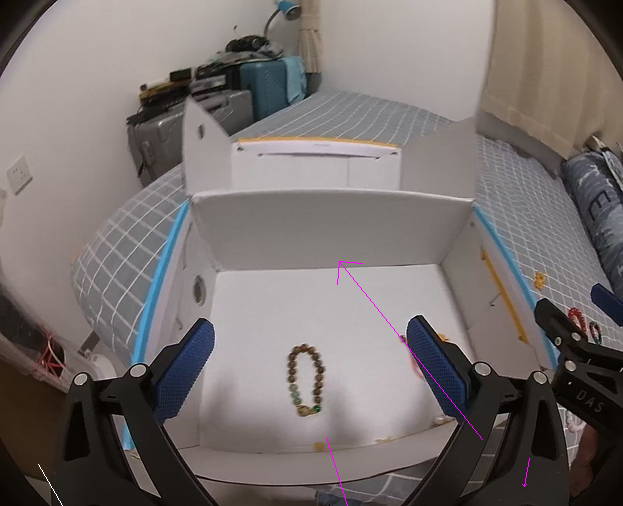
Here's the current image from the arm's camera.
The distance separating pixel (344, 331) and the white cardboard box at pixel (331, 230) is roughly 115 millimetres.
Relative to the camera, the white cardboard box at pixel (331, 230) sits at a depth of 268 millimetres.
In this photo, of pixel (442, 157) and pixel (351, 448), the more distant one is pixel (442, 157).
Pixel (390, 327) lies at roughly 262 millimetres from the camera.
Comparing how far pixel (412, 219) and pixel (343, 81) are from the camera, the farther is pixel (343, 81).
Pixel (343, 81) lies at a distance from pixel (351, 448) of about 1411 millimetres.
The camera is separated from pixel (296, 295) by 288 millimetres.
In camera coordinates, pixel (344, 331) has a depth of 259 millimetres.
